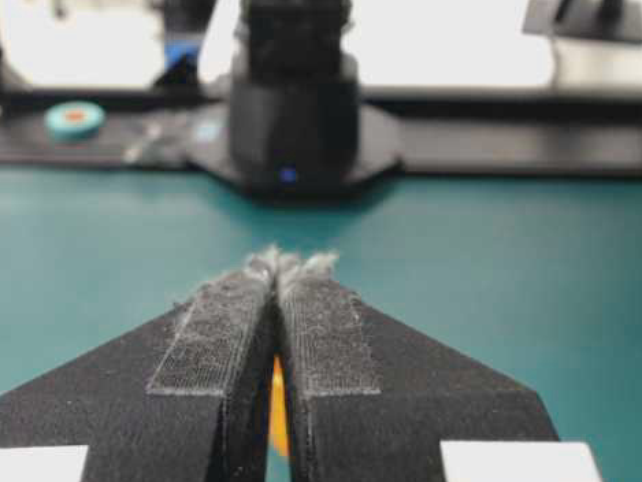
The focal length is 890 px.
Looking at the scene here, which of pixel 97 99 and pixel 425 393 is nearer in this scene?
pixel 425 393

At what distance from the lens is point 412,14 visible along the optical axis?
1.258 meters

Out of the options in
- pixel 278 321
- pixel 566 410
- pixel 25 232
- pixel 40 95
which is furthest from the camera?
pixel 40 95

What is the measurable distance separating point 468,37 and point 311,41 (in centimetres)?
52.5

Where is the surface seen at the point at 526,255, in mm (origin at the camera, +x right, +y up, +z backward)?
(166, -12, -726)

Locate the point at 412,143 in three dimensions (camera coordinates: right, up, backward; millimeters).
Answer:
(90, 96, -878)

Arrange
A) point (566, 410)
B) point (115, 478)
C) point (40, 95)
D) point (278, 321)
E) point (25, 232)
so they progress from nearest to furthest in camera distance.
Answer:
point (115, 478) < point (278, 321) < point (566, 410) < point (25, 232) < point (40, 95)

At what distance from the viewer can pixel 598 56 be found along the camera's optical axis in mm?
1145

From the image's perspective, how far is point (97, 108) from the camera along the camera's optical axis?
0.905 metres

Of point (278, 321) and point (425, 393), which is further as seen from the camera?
point (278, 321)

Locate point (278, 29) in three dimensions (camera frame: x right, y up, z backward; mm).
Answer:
(-33, 166, -702)

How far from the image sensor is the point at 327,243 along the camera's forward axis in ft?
2.379

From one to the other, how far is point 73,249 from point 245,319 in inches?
24.00

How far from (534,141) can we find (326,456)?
2.775 ft

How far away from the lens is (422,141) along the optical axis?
2.894ft

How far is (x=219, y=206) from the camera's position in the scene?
77.0 cm

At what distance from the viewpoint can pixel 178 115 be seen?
2.995ft

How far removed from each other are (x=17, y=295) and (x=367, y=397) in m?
0.596

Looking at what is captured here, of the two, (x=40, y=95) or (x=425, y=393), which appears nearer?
(x=425, y=393)

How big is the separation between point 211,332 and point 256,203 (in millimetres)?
666

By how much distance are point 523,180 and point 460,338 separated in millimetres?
262

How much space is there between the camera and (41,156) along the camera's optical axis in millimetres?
829

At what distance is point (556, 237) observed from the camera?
75.3cm
